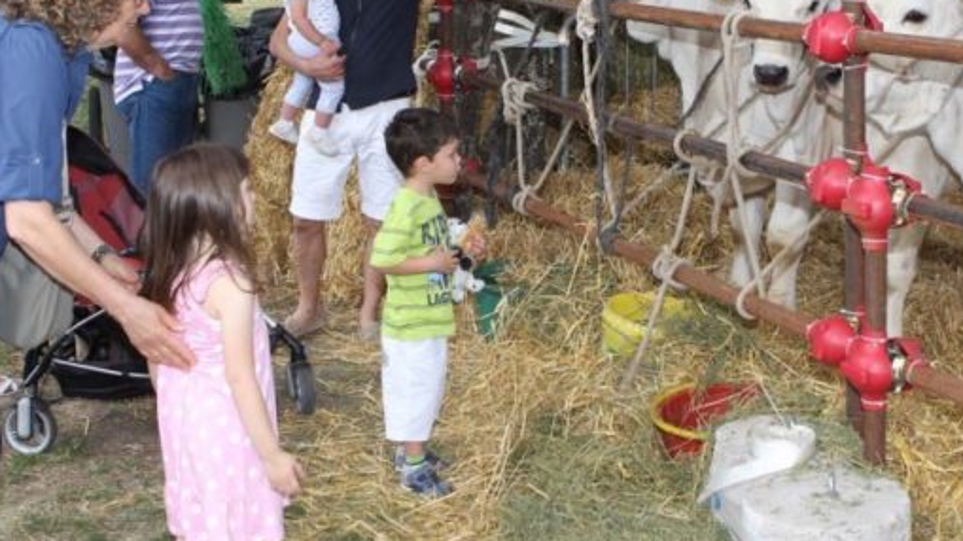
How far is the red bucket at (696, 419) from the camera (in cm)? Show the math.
Edges: (744, 382), (671, 456)
Physical size ≈ 32.4 cm
Apparent size = √((744 − 671)² + (456 − 382)²) = 104 px
Focal length ≈ 1340 px
Depth = focal length × physical size / apparent size = 1340 × 32.4 / 104 = 417.5 cm
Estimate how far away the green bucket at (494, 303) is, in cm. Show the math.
Edges: (492, 259), (492, 338)
Physical size ≈ 32.3 cm
Apparent size = 338 − 259 = 79 px
Depth = focal length × physical size / apparent size = 1340 × 32.3 / 79 = 547.9 cm
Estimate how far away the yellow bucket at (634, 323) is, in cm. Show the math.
Edges: (603, 346), (688, 301)
Physical size ≈ 35.7 cm
Apparent size = √((688 − 603)² + (346 − 301)²) = 96 px
Depth = focal length × physical size / apparent size = 1340 × 35.7 / 96 = 498.3 cm
